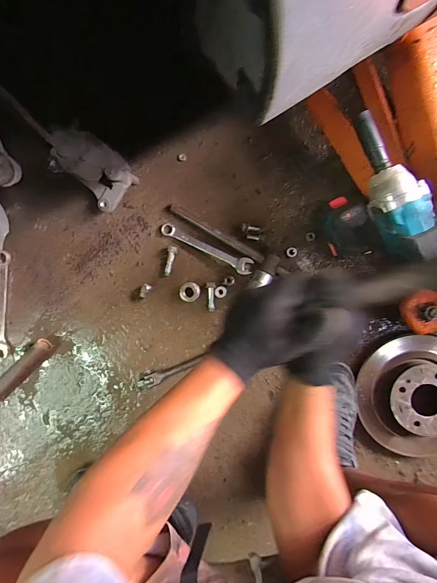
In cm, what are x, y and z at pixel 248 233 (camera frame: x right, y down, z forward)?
(6.2, -12.0, 58.9)

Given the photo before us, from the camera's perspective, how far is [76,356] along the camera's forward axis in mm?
619

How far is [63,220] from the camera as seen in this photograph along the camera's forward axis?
24.09 inches

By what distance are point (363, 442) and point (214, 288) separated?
0.445 metres

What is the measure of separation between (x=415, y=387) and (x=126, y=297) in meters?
0.597

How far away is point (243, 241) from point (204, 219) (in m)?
0.094

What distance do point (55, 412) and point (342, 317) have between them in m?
0.630

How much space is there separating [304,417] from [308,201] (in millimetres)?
431

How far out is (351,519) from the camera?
11.50 inches

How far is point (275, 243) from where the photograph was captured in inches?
23.22

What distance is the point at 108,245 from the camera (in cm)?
60.9

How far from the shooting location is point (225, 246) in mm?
588

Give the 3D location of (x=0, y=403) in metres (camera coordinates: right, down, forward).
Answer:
(-0.466, 0.240, 0.619)

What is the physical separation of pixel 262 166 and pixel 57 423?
69.8 cm

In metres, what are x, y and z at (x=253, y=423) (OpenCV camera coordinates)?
(0.074, 0.278, 0.606)

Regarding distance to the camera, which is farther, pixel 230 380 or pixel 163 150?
pixel 163 150

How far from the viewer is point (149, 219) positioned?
605 millimetres

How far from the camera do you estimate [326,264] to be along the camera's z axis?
0.589m

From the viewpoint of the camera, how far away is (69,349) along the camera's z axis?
0.617 meters

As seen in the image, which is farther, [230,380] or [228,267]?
[228,267]

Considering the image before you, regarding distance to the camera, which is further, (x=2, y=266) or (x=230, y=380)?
(x=2, y=266)
